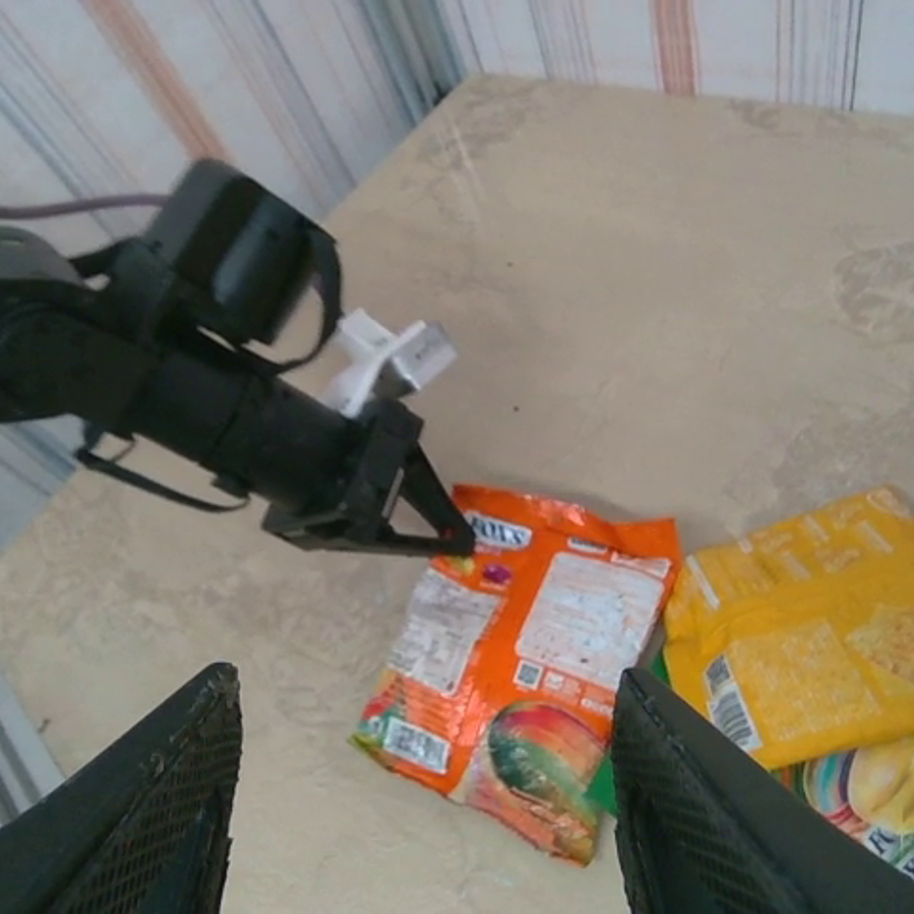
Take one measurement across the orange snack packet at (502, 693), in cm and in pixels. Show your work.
Actual size ≈ 16.5 cm
Endpoints: (470, 804), (560, 501)
Apparent size = √((560 - 470)² + (804 - 501)²) = 316 px
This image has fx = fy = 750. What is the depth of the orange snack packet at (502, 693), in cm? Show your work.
Distance = focal length × actual size / apparent size = 750 × 16.5 / 316 = 39.2 cm
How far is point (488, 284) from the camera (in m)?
0.589
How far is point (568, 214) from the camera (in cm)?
60.2
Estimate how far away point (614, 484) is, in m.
0.448
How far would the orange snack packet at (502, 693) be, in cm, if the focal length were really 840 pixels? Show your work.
Distance = focal length × actual size / apparent size = 840 × 16.5 / 316 = 43.9 cm
